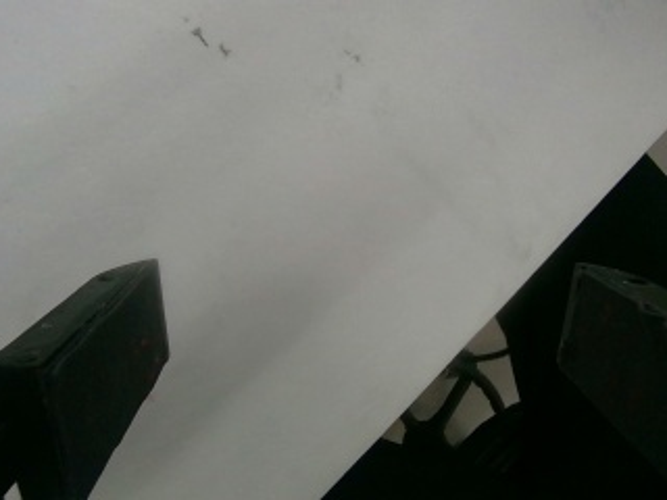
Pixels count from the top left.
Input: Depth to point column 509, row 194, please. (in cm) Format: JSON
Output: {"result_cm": 22}
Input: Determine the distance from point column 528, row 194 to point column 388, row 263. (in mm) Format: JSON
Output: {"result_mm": 85}
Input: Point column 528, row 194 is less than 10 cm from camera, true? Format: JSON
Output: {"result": false}
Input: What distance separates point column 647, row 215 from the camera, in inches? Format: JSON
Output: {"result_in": 17}
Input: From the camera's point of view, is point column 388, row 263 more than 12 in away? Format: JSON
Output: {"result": false}
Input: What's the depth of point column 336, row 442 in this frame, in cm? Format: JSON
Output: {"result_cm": 19}
